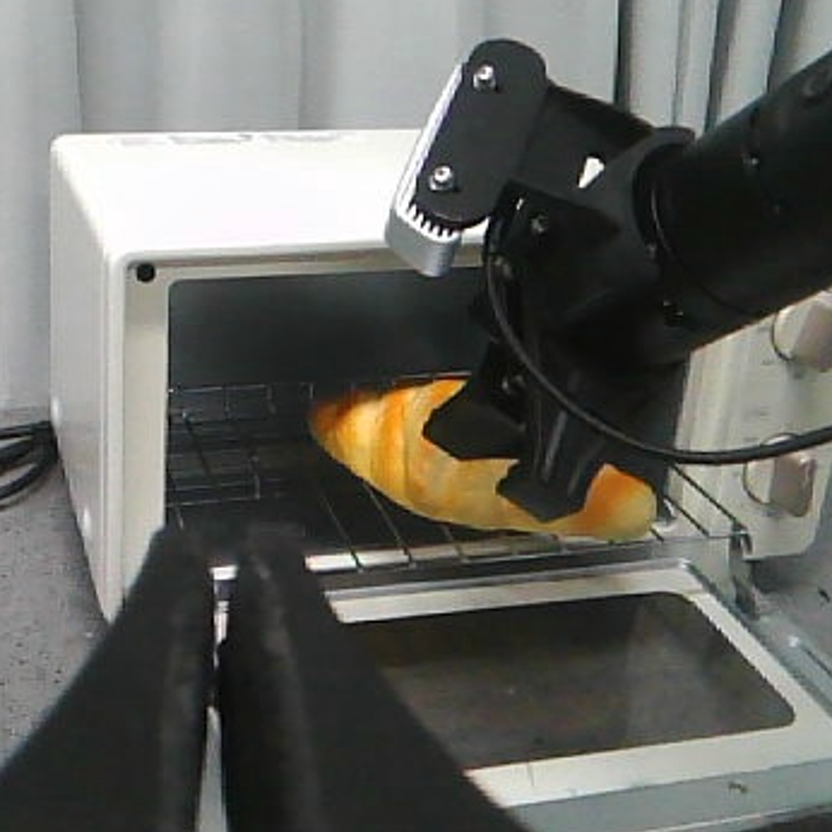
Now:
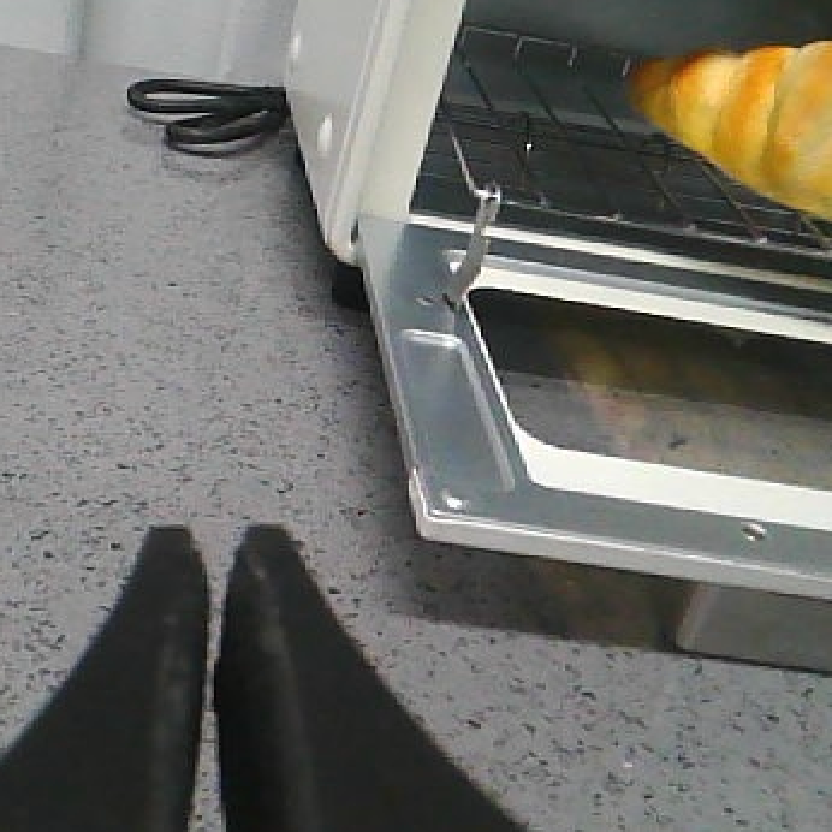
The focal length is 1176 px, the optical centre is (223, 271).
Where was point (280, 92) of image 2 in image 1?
[52, 427]
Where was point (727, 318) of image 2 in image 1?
[411, 608]
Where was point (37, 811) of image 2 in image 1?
on the gripper
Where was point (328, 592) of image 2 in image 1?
out of view
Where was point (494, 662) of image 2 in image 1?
out of view
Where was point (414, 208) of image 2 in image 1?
hidden
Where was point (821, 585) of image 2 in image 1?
out of view
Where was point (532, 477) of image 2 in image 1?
out of view
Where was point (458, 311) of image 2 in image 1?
hidden
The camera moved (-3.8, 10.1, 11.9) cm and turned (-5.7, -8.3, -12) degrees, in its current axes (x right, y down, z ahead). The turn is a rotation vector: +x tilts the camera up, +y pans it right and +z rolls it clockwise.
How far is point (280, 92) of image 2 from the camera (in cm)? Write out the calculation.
In image 1: (52, 427)
Lens distortion: small
Without the rotation = (52, 427) rotated by (5.7, 8.3, 12) degrees = (207, 288)
Parallax in y = 288 - 92 = 196 px
Pixels from centre = 288 - 271 = 17 px
Depth = (focal length * move down - pixels from centre * move ahead) / parallax = (1176 * 10.1 - 17 * 11.9) / 196 = (11877.6 - 202.3) / 196 = 11675.3 / 196 = 59.6 cm
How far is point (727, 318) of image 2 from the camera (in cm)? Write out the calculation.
In image 1: (411, 608)
Lens distortion: small
Without the rotation = (411, 608) rotated by (5.7, 8.3, 12) degrees = (519, 543)
Parallax in y = 543 - 318 = 225 px
Pixels from centre = 543 - 271 = 272 px
Depth = (focal length * move down - pixels from centre * move ahead) / parallax = (1176 * 10.1 - 272 * 11.9) / 225 = (11877.6 - 3236.8) / 225 = 8640.8 / 225 = 38.4 cm
